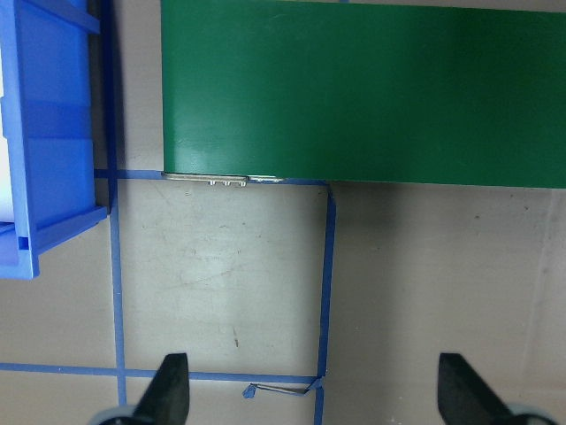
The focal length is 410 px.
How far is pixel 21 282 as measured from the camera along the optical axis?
0.473m

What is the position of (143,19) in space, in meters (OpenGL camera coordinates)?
(-0.144, 0.197, -0.416)

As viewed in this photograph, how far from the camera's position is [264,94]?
1.195 feet

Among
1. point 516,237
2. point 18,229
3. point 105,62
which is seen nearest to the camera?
point 18,229

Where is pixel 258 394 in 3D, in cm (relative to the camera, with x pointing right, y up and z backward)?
(-3.2, -21.8, -49.7)

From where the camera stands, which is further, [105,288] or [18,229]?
[105,288]

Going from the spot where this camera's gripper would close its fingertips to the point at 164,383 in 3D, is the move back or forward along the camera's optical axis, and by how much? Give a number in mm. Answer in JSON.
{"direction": "back", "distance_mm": 38}

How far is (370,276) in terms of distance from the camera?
0.467 meters

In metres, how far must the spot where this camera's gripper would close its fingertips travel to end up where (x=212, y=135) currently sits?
0.258

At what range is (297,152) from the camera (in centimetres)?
37.2

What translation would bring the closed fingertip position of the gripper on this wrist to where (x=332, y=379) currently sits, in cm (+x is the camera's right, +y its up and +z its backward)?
(4.4, -14.1, -33.2)

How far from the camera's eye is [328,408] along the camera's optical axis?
1.640ft

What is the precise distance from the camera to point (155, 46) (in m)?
0.421

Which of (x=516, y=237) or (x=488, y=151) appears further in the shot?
(x=516, y=237)

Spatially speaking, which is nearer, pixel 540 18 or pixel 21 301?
pixel 540 18

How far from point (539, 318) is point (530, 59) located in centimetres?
29.4

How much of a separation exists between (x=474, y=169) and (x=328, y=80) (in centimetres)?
15.5

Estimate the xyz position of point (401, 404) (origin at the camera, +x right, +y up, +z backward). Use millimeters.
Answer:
(142, -231, -498)

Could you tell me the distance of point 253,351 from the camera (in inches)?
19.14

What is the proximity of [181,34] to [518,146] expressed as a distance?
31.3 cm

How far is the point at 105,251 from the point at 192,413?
0.224 m

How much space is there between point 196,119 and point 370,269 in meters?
0.250

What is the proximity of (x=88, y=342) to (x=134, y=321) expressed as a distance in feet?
0.206

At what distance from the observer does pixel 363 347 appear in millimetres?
484

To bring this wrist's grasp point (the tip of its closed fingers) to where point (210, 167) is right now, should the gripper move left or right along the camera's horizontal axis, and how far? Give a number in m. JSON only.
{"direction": "left", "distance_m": 0.081}

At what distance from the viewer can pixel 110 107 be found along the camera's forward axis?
0.434 m

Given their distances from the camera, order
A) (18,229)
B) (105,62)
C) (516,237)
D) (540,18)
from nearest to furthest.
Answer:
(18,229)
(540,18)
(105,62)
(516,237)
